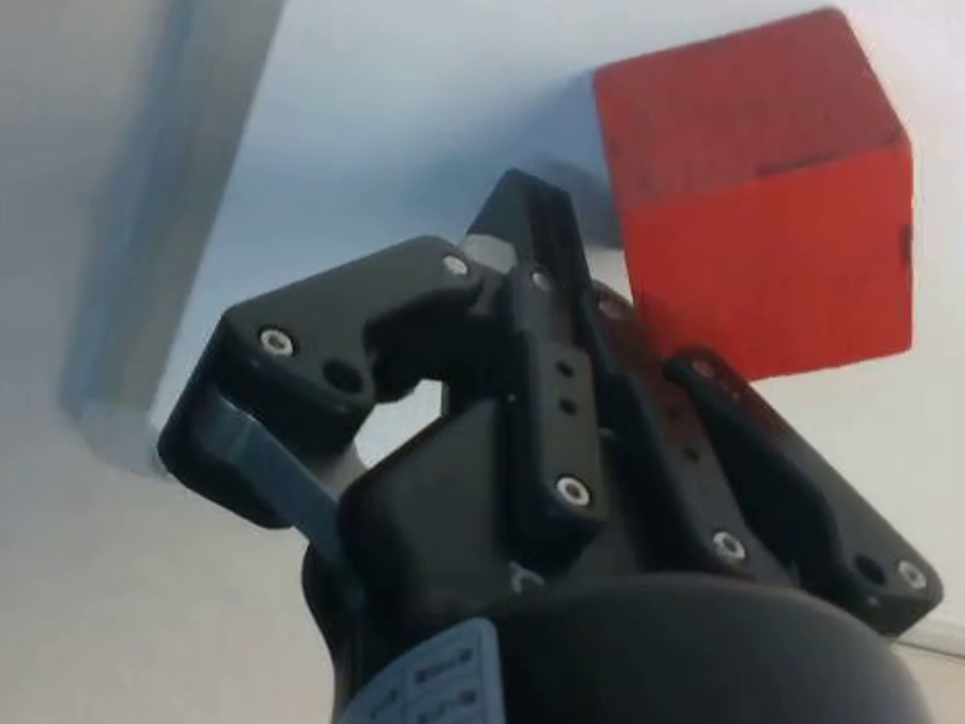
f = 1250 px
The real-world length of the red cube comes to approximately seven centimetres.
